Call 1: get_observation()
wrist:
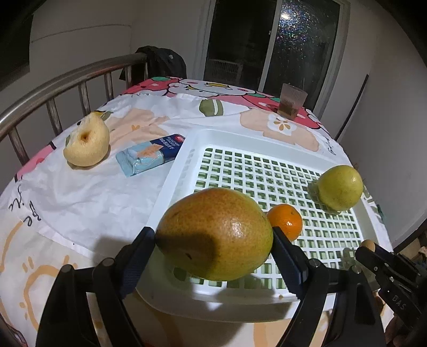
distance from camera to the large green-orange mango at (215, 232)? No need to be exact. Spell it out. Nine centimetres
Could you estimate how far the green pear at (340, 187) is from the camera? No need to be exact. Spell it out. Seventeen centimetres
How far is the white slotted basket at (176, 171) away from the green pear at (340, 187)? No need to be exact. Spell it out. Twenty-one centimetres
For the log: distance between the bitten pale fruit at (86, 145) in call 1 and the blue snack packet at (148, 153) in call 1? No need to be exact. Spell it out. Ten centimetres
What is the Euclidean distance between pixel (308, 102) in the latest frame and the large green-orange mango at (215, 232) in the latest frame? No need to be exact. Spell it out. Two hundred seventeen centimetres
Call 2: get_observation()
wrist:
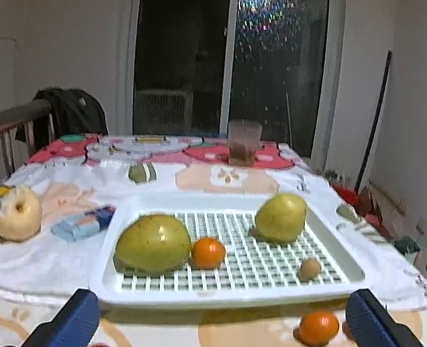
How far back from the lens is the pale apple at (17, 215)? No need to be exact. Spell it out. Thirty-five centimetres
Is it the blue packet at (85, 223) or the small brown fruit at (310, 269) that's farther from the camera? The blue packet
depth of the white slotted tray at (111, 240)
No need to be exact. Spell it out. Thirty-four centimetres
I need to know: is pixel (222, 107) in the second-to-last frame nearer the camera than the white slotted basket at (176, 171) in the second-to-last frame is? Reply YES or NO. NO
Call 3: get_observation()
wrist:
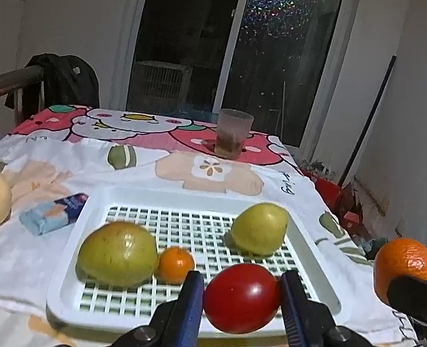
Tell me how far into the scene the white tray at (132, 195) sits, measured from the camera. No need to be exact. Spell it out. Forty-three centimetres
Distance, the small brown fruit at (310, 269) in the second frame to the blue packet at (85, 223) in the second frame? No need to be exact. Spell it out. Thirty-one centimetres
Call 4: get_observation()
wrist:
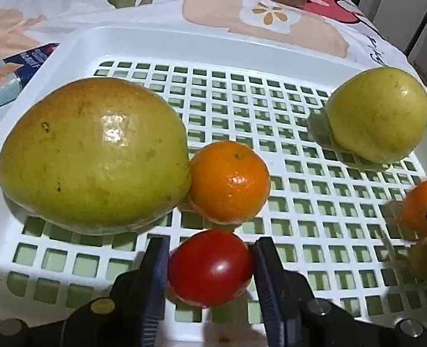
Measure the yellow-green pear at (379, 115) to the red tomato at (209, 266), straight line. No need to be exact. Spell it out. Fourteen centimetres
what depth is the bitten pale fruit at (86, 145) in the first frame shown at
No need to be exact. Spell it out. Eighteen centimetres
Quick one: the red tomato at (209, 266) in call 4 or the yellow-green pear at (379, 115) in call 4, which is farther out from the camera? The yellow-green pear
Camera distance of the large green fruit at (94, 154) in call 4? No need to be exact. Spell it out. Ten centimetres
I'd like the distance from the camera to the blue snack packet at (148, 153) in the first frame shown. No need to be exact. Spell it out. Twenty-two centimetres
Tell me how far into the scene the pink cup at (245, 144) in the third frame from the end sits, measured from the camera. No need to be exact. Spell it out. Seventy-four centimetres
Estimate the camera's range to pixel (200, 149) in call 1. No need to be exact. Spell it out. Twenty-five centimetres
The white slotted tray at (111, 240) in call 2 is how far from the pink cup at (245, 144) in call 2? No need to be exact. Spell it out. Forty-eight centimetres
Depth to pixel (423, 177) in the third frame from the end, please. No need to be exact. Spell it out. One hundred fifty-three centimetres
